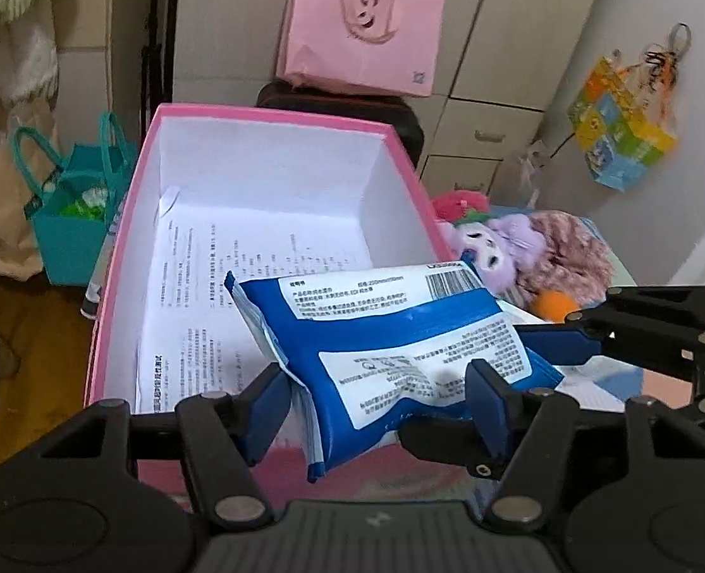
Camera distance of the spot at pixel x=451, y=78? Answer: I'd estimate 108.4 cm.
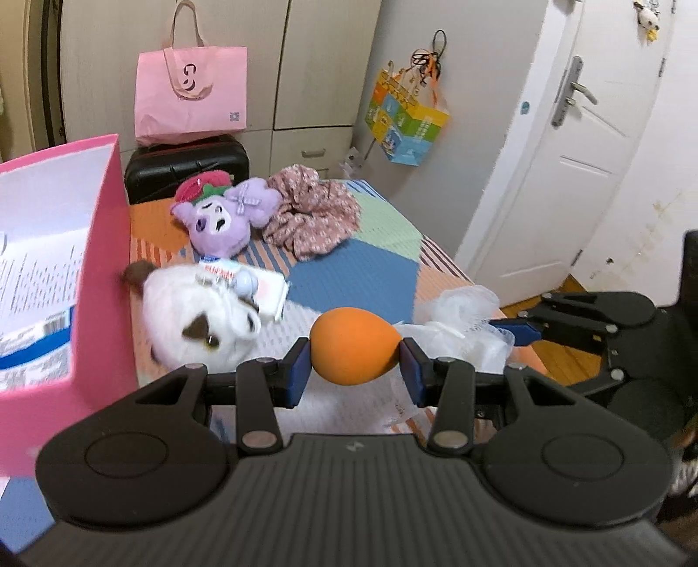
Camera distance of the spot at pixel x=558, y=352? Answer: I'd estimate 115.5 cm.
